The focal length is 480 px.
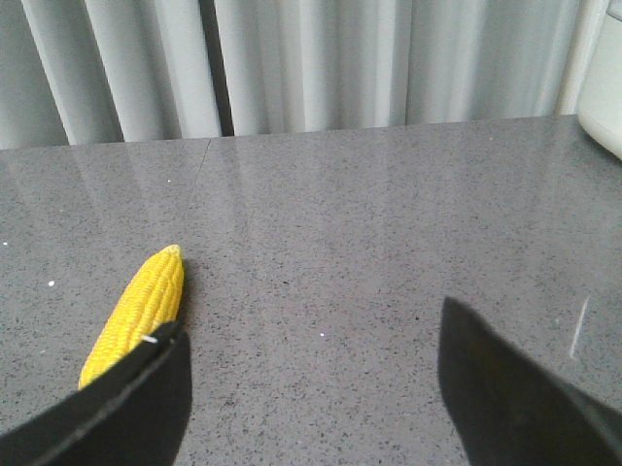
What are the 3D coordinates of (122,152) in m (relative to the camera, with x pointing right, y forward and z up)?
(-0.276, 0.717, 0.103)

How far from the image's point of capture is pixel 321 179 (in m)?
0.623

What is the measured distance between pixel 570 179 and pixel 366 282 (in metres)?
0.318

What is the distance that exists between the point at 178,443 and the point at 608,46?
26.84 inches

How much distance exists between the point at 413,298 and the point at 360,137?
0.357 meters

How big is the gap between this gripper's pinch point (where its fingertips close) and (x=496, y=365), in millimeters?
43

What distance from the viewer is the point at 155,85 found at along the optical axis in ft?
2.428

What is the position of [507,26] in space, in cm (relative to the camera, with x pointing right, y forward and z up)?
(28.8, 69.6, 28.2)

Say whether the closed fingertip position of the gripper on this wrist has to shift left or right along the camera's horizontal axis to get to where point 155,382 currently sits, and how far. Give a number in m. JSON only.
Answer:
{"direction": "left", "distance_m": 0.032}

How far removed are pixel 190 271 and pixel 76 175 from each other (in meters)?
0.296

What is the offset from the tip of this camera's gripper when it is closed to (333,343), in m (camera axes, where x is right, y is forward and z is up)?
(0.018, 0.275, -0.067)

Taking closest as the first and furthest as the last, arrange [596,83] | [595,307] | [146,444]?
[146,444] < [595,307] < [596,83]

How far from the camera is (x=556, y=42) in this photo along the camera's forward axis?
27.44 inches

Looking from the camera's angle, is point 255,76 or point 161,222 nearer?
point 161,222

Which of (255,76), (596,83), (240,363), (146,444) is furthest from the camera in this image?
(255,76)

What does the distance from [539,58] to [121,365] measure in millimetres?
777

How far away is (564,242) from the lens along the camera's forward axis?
0.486m

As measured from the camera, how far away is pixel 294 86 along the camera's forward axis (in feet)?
2.371

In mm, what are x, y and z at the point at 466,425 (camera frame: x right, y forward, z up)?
(33, 101, -43)

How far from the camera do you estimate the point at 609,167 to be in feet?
1.990

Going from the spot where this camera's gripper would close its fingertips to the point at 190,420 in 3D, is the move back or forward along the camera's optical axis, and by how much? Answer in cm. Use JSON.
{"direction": "forward", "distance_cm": 22.3}

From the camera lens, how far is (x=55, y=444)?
0.067 m

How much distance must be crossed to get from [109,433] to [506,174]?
60.9 centimetres

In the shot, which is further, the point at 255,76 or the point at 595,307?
the point at 255,76

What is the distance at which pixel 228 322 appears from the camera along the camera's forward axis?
417 mm

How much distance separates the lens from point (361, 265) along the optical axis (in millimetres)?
472
